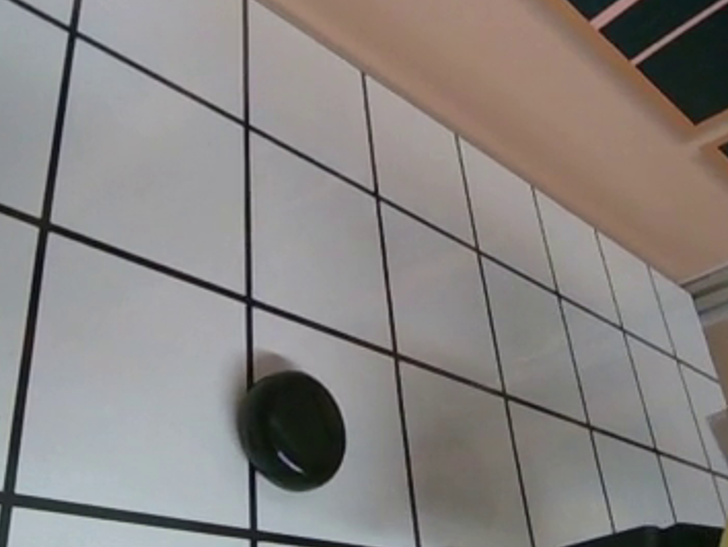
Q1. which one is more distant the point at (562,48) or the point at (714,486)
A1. point at (714,486)

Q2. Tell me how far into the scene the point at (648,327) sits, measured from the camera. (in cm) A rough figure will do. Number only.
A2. 73

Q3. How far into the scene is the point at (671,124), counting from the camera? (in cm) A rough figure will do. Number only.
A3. 66

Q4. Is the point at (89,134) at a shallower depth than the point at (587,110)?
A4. yes

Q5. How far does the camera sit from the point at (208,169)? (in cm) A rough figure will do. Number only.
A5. 38

